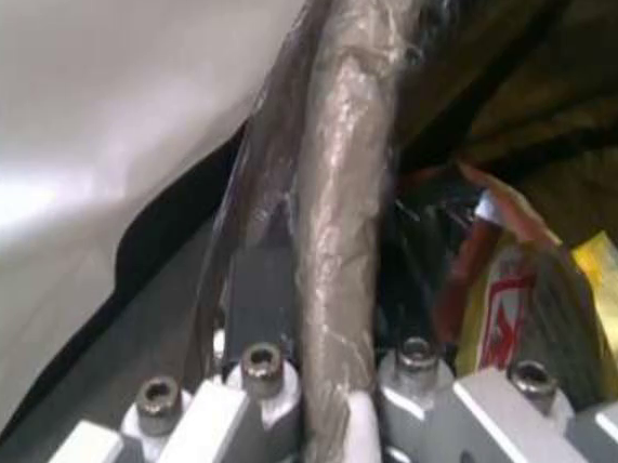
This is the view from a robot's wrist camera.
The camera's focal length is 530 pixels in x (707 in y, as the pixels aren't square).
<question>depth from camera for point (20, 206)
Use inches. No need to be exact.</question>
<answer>About 7 inches.</answer>
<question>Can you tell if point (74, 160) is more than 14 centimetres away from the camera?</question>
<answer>Yes.</answer>
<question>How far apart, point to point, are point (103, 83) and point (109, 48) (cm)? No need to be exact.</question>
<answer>About 1 centimetre apart.</answer>
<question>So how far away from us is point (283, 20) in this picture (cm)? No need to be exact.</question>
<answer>Estimated at 25 centimetres.</answer>
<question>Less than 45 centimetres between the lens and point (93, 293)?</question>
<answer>Yes.</answer>
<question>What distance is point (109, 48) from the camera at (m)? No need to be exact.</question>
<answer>Depth: 0.19 metres.</answer>
